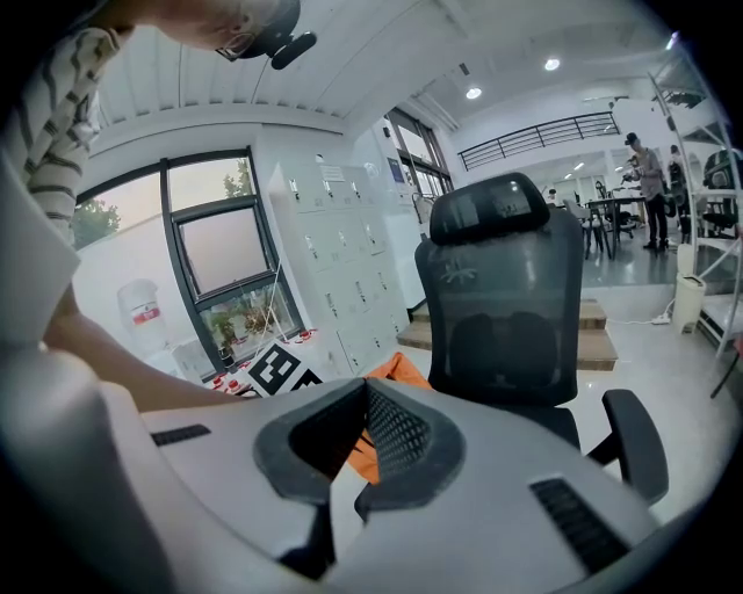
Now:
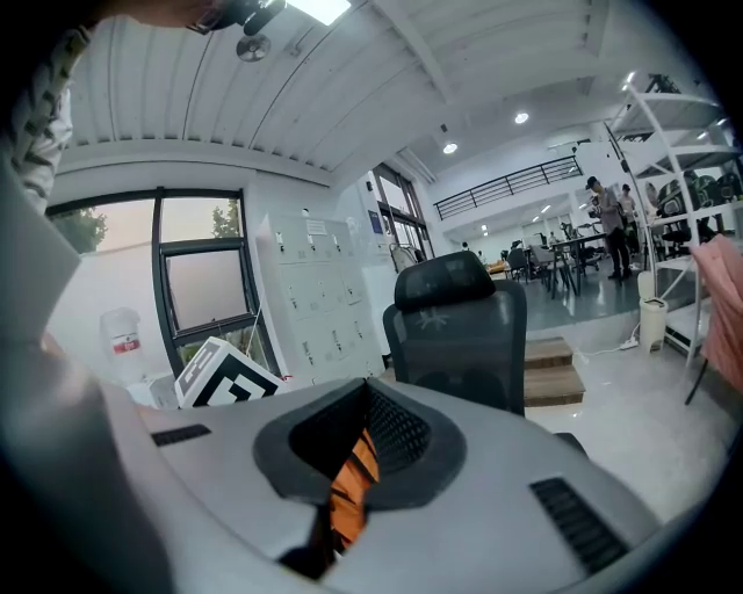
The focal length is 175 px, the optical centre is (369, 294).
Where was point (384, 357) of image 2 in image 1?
[409, 311]
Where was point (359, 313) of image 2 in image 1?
[382, 264]
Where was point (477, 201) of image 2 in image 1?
[505, 151]
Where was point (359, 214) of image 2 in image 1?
[377, 160]
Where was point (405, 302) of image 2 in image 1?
[442, 234]
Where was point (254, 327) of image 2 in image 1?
[275, 284]
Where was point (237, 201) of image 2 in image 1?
[246, 160]
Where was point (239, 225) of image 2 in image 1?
[251, 184]
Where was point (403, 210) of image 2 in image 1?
[425, 158]
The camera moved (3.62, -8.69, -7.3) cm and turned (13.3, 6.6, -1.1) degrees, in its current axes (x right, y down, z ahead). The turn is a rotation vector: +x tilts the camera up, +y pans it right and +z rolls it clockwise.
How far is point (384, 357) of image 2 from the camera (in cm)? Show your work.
Same point in image 1: (409, 311)
Lens distortion: small
Without the rotation = (409, 311) rotated by (-13.3, -6.6, 1.1) degrees = (389, 354)
Disparity in x = 389 - 384 = 5 px, too small to triangulate
Estimated depth: about 195.9 cm
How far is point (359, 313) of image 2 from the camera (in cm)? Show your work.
Same point in image 1: (382, 264)
Lens distortion: small
Without the rotation = (382, 264) rotated by (-13.3, -6.6, 1.1) degrees = (362, 305)
Disparity in y = 305 - 313 = -8 px, too small to triangulate
Estimated depth: about 175.3 cm
